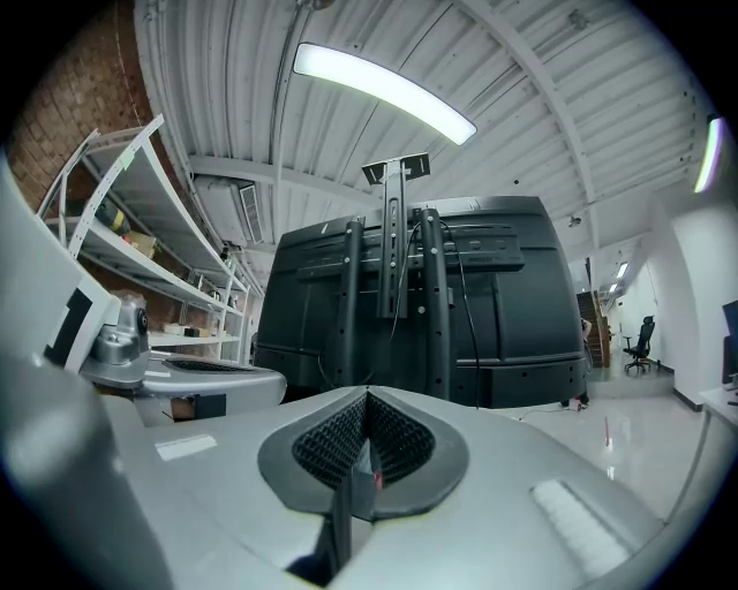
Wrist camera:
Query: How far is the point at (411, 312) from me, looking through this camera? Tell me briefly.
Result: The point at (411, 312) appears at a camera distance of 44.5 cm.
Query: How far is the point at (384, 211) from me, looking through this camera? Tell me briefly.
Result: The point at (384, 211) appears at a camera distance of 49.6 cm.
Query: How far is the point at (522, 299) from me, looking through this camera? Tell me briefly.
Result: The point at (522, 299) appears at a camera distance of 38.2 cm.
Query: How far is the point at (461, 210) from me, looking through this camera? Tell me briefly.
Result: The point at (461, 210) appears at a camera distance of 52.9 cm.
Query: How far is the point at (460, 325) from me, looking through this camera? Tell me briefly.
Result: The point at (460, 325) appears at a camera distance of 42.3 cm.
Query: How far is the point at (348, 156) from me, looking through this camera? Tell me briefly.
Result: The point at (348, 156) appears at a camera distance of 144.0 cm.
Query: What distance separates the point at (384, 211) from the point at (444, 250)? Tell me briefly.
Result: The Euclidean distance from the point at (384, 211) to the point at (444, 250) measures 22.1 cm.
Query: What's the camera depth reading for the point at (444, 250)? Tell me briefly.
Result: In this image, the depth of the point at (444, 250) is roughly 41.0 cm.
